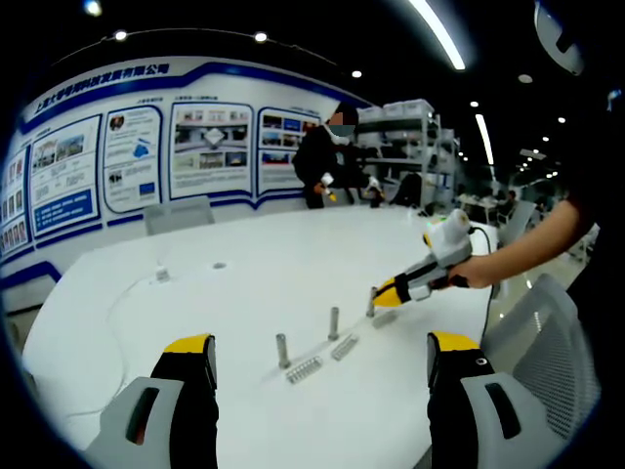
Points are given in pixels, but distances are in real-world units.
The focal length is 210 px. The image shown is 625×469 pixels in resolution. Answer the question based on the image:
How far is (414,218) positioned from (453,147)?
2539 mm

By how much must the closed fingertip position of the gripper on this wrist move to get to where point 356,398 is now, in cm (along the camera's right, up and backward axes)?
(4.3, -13.4, -7.8)

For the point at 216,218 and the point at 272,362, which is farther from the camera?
the point at 216,218

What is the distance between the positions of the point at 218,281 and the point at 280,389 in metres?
0.329

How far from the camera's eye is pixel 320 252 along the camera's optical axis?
2.165ft

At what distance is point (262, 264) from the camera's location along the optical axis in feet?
1.851

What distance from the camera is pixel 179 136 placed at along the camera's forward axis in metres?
1.555

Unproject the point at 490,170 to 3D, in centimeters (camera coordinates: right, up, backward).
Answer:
(420.1, 167.7, -352.5)

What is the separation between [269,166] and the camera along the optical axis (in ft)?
7.690

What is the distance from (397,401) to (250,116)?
8.487 feet

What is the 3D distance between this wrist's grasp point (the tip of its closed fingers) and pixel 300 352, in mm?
193

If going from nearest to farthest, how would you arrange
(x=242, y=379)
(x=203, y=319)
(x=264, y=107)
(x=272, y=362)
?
(x=242, y=379) → (x=272, y=362) → (x=203, y=319) → (x=264, y=107)

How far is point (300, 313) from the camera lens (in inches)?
14.39

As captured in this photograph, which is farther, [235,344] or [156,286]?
[156,286]

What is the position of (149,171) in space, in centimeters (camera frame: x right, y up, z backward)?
(-166.0, 66.8, -145.3)

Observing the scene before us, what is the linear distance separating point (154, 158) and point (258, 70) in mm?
1596

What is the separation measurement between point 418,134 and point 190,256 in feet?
10.657

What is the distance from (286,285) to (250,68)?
2640 millimetres

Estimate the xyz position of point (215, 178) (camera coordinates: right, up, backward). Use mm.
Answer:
(-1108, 656, -1962)

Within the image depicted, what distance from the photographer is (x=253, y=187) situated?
2.285 meters

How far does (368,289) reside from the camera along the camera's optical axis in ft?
1.463

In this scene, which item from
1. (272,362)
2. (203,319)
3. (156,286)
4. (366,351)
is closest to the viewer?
(272,362)

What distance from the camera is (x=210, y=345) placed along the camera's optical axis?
0.291 ft

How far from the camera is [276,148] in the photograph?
233.8cm

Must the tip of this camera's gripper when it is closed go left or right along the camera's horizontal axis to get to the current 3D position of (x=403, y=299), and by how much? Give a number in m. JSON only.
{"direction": "right", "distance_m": 0.133}

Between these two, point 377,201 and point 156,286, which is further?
point 377,201

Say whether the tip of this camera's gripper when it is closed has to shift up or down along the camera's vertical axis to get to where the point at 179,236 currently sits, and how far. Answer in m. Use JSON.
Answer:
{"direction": "up", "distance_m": 0.070}
